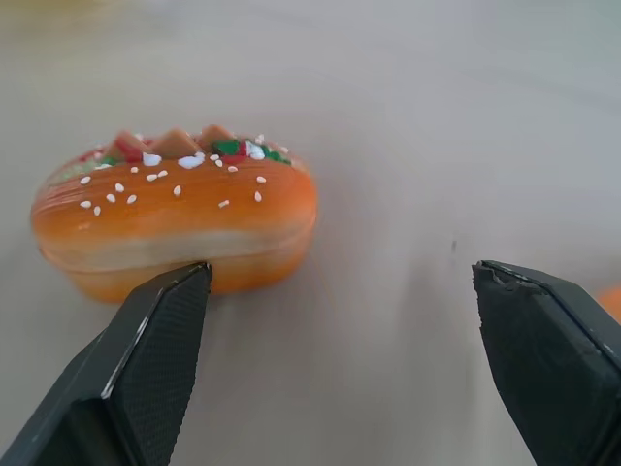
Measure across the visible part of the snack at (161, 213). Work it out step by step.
Real span ≈ 7.6 cm
Edge pixels: (31, 225), (316, 199)
Span in pixels = √((316 - 31)² + (225 - 199)²) = 286 px
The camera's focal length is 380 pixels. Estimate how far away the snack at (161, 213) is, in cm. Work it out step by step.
Depth = focal length × real span / span in pixels = 380 × 7.6 / 286 = 10.1 cm
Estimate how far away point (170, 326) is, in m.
0.073
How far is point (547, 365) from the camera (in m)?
0.067
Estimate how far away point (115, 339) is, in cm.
6.3
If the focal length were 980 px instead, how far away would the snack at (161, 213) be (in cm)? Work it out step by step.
Depth = focal length × real span / span in pixels = 980 × 7.6 / 286 = 26.0 cm
